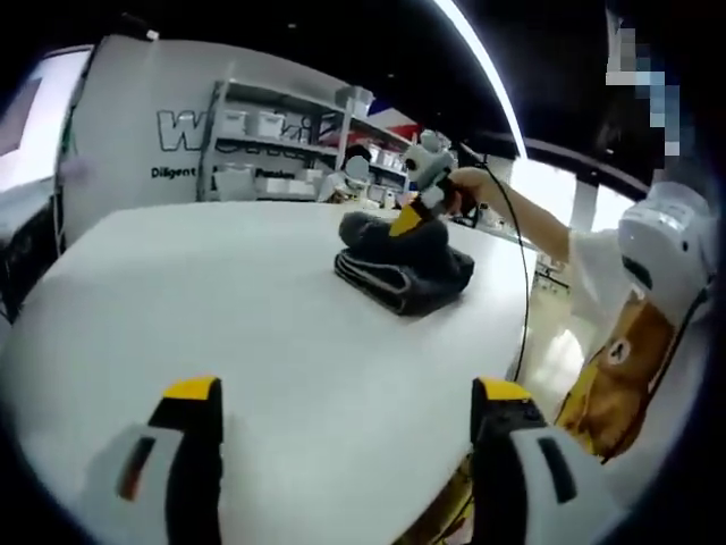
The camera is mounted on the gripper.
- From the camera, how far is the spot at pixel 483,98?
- 277.9 centimetres
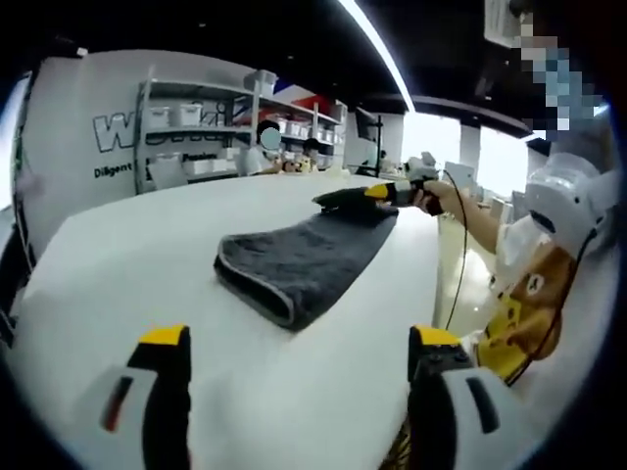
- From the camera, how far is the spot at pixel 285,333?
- 17.9 centimetres
